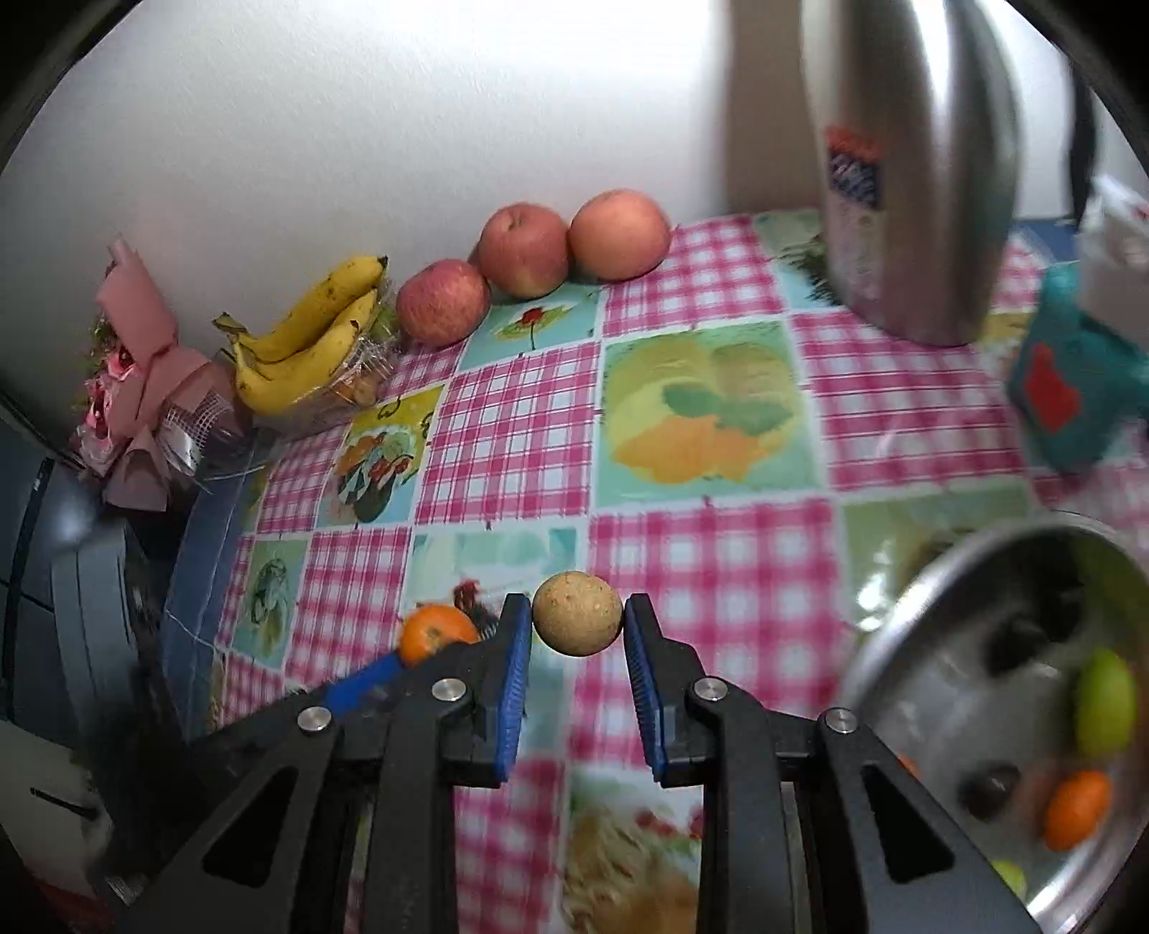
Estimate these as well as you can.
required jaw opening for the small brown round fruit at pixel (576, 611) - 1.0 in
